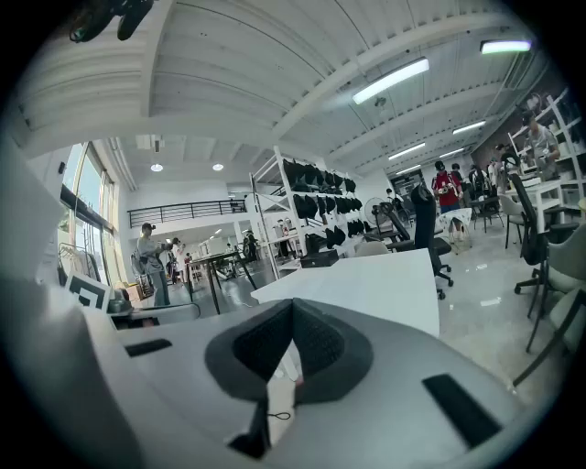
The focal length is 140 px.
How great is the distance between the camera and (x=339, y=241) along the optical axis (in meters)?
1.646

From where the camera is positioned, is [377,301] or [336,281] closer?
[377,301]

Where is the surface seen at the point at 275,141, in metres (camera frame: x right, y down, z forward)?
(-0.298, -1.582, 2.155)

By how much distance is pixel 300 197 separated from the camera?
4.415ft

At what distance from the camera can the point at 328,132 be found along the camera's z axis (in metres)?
2.441

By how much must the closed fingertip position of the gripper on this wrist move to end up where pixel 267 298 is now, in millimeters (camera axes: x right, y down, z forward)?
(-106, 255, 494)

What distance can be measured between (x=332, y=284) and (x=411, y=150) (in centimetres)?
462.4

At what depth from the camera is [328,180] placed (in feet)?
6.222

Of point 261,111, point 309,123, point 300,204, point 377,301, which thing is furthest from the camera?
point 309,123

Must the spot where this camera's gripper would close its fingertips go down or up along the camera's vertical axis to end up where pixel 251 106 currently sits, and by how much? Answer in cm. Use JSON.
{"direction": "up", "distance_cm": 183.2}

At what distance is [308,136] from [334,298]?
295.5 centimetres

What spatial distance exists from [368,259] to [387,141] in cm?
401.6

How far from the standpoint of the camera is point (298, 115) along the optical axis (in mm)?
1684

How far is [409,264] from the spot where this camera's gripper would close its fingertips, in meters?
0.627

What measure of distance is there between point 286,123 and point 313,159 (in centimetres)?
119.7

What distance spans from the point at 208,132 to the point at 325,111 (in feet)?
6.106

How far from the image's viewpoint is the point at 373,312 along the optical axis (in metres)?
0.299

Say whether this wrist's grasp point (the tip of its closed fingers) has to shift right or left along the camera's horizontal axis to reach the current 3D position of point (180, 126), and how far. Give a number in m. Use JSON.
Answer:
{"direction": "left", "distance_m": 1.397}

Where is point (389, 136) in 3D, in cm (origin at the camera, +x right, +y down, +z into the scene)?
(247.7, -244.3, 265.9)

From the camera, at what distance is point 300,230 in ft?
4.288

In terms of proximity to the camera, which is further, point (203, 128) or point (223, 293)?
point (223, 293)

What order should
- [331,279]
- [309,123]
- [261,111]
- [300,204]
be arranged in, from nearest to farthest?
[331,279] < [300,204] < [261,111] < [309,123]

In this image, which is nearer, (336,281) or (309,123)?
(336,281)

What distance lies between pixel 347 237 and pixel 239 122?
7.809ft

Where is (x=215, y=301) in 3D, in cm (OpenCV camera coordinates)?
(-92.9, 84.9, 144.8)

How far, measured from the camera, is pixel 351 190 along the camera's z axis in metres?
2.490

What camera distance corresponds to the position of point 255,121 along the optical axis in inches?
70.85
